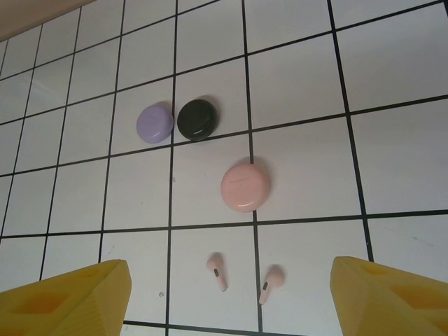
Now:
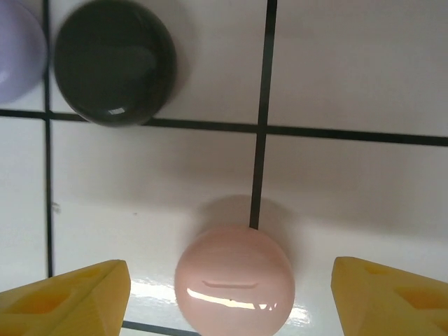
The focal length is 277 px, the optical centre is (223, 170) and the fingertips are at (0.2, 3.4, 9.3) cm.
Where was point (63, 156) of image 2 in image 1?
[177, 158]
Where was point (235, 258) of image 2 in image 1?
[241, 169]
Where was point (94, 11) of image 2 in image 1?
[190, 104]
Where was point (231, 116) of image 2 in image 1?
[238, 129]
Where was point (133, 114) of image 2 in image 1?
[203, 133]
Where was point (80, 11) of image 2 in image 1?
[186, 105]
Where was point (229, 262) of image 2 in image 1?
[239, 171]
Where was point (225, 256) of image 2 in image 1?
[237, 169]
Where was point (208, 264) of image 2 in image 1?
[231, 174]
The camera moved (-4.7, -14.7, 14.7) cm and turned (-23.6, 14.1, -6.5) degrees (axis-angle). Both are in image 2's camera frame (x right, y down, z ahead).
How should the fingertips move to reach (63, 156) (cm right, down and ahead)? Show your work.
In image 1: (177, 158)
Lens distortion: small
Without the rotation = (177, 158) rotated by (23.6, -14.1, 6.5) degrees = (100, 17)
Shift in y = 17 - 156 = -139 px
Pixels from centre = 17 - 170 = -153 px
Depth = (focal length * move down - pixels from centre * move ahead) / shift = (277 * (-14.7) - (-153) * 14.7) / (-139) = (-4071.9 - (-2249.1)) / (-139) = -1822.8 / (-139) = 13.1 cm
Right of the camera = (x - centre x) * depth / focal length = (63 - 223) * 13.1 / 277 = -7.6 cm
Down from the camera = (y - centre y) * depth / focal length = (156 - 170) * 13.1 / 277 = -0.7 cm
Offset = (right, down, depth) - fingertips = (-7.6, -0.7, 13.1) - (0.2, 3.4, 9.3) = (-7.8, -4.1, 3.8) cm
Between the fingers? no
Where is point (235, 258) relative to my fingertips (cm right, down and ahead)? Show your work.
In image 1: (241, 169)
Lens distortion: small
Without the rotation = (241, 169) rotated by (23.6, -14.1, 6.5) degrees = (177, 45)
Shift in y = 45 - 258 = -213 px
Pixels from centre = 45 - 170 = -125 px
Depth = (focal length * move down - pixels from centre * move ahead) / shift = (277 * (-14.7) - (-125) * 14.7) / (-213) = (-4071.9 - (-1837.5)) / (-213) = -2234.4 / (-213) = 10.5 cm
Right of the camera = (x - centre x) * depth / focal length = (235 - 223) * 10.5 / 277 = 0.5 cm
Down from the camera = (y - centre y) * depth / focal length = (258 - 170) * 10.5 / 277 = 3.3 cm
Offset = (right, down, depth) - fingertips = (0.5, 3.3, 10.5) - (0.2, 3.4, 9.3) = (0.3, -0.1, 1.2) cm
Between the fingers? maybe
